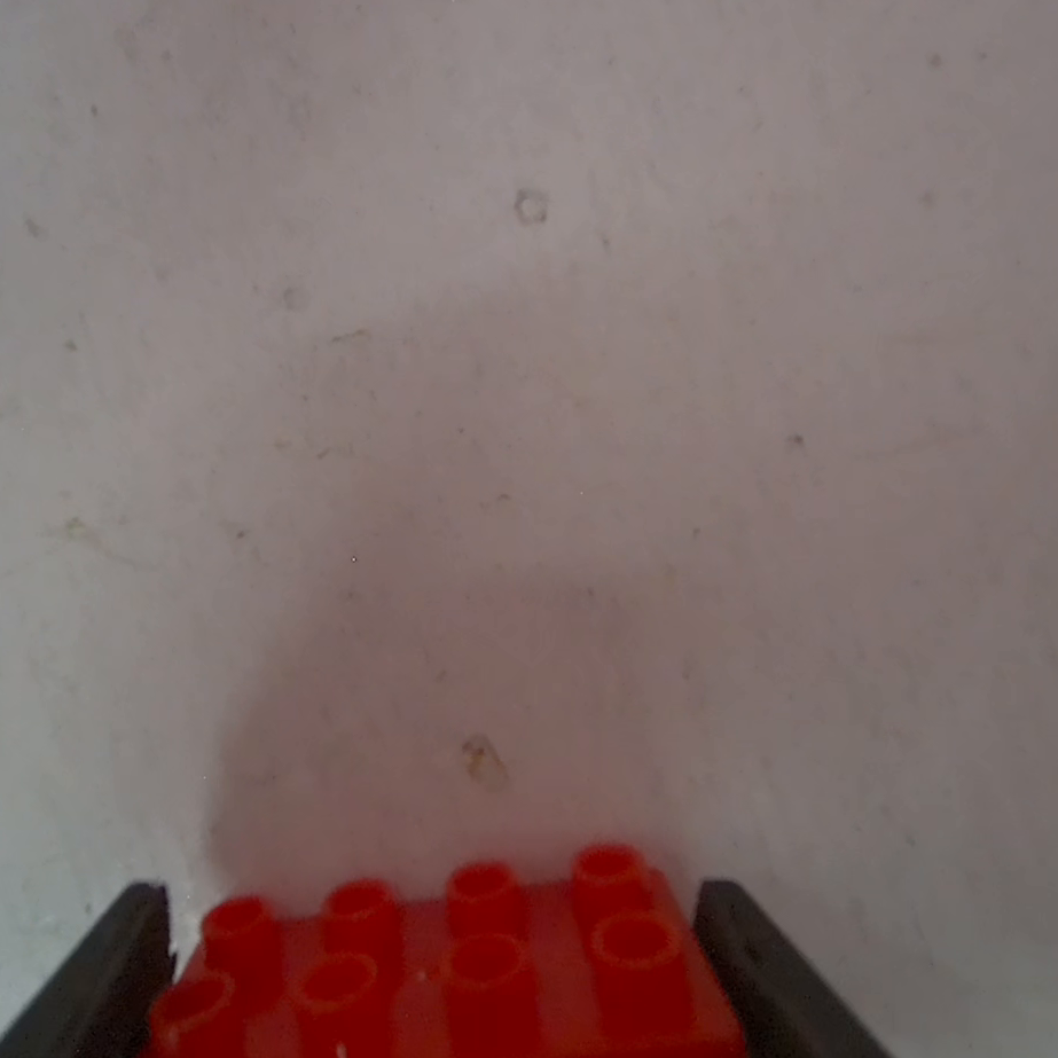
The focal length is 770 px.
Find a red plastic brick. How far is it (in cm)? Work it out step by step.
Location: (502, 1027)
Endpoints: (150, 1011), (730, 1011)
Size in the image = 730 - 150 = 580 px
Actual size ≈ 6.1 cm
Distance from the camera = focal length · actual size / size in the image = 770 · 6.1 / 580 = 8.1 cm
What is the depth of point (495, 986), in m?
0.080
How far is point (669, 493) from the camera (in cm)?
10.2
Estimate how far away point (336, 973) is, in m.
0.087
